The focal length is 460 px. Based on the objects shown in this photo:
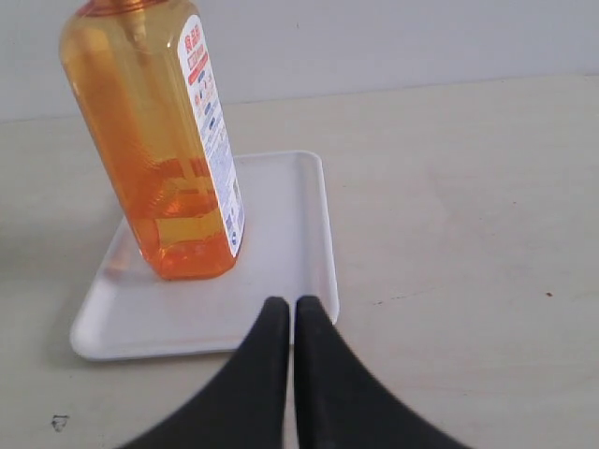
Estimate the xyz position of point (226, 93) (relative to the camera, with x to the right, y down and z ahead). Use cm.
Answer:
(-10.2, -15.8, 65.3)

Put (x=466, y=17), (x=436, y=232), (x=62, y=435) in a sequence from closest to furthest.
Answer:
(x=62, y=435), (x=436, y=232), (x=466, y=17)

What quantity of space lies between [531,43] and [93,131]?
21.86 inches

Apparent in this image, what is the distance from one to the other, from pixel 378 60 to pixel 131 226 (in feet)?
1.360

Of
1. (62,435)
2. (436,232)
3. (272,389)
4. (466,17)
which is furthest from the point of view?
(466,17)

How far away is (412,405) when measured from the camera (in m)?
0.277

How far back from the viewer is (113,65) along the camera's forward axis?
277 millimetres

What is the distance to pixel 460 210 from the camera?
16.49 inches

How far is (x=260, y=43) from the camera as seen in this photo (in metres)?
0.609

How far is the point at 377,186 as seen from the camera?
1.514 ft

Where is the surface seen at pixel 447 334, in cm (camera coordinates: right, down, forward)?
(10.1, 8.8, 31.4)

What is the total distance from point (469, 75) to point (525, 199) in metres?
0.275

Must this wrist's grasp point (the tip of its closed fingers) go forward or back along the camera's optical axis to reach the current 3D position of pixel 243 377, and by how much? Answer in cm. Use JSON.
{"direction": "back", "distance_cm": 4.2}

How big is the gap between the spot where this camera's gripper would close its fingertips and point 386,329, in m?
0.218

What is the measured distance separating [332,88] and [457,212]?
30.3 cm

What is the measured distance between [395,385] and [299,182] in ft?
0.788

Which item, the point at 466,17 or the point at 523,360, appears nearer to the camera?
the point at 523,360

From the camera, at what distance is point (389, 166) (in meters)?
0.489

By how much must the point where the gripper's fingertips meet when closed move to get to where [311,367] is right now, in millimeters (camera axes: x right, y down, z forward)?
(3, -3, -38)

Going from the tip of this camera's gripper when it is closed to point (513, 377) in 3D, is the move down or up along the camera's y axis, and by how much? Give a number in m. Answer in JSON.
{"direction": "down", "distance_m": 0.074}

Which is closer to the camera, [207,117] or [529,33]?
[207,117]

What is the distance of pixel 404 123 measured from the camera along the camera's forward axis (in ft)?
1.851

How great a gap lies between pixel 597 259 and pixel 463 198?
116 mm

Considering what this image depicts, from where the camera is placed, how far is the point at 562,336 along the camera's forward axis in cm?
30.4

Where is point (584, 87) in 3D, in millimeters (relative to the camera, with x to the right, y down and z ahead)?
(363, -149, 590)

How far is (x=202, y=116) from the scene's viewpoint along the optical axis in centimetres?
31.6

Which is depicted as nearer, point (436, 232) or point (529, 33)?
point (436, 232)
